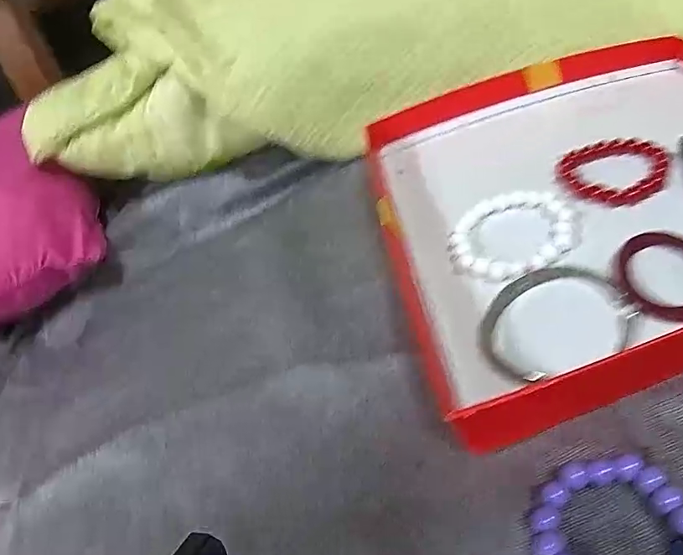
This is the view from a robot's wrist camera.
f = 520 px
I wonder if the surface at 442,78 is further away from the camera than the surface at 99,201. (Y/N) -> N
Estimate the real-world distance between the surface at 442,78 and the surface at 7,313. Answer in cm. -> Approx. 43.3 cm
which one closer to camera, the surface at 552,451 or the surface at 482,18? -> The surface at 552,451
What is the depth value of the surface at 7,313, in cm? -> Approx. 42.4 cm
